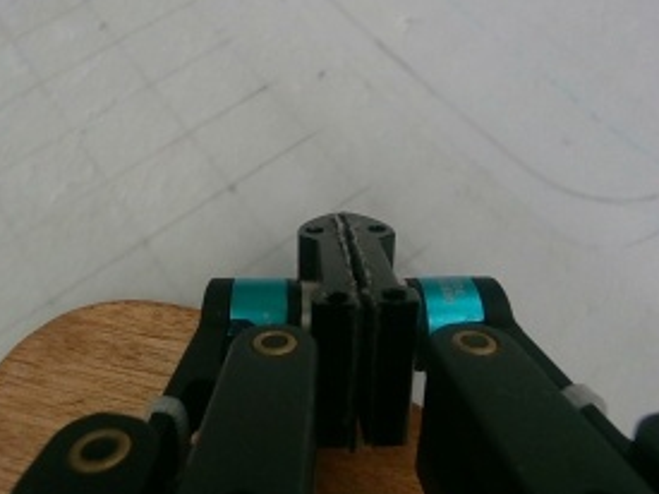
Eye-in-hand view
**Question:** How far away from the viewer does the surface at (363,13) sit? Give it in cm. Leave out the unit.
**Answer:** 14.4

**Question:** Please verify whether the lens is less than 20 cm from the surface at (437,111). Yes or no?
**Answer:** Yes

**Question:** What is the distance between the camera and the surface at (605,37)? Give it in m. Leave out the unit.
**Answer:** 0.141

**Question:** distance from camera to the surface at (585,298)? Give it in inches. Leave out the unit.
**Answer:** 4.4

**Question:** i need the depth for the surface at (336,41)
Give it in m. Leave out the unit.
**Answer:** 0.140

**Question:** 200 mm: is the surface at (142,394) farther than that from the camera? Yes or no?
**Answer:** No

